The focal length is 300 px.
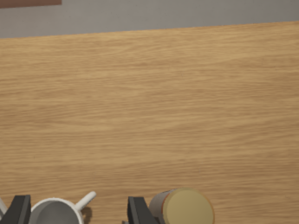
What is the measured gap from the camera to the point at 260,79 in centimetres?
62.7

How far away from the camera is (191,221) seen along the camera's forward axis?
1.323 feet

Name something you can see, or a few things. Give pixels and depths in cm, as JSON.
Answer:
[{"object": "can", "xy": [184, 214], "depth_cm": 40.5}]

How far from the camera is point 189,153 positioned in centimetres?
55.8

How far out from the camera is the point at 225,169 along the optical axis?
1.839 ft

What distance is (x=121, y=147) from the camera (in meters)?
0.539

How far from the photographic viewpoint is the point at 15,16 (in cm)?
150.5

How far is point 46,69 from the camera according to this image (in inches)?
21.93
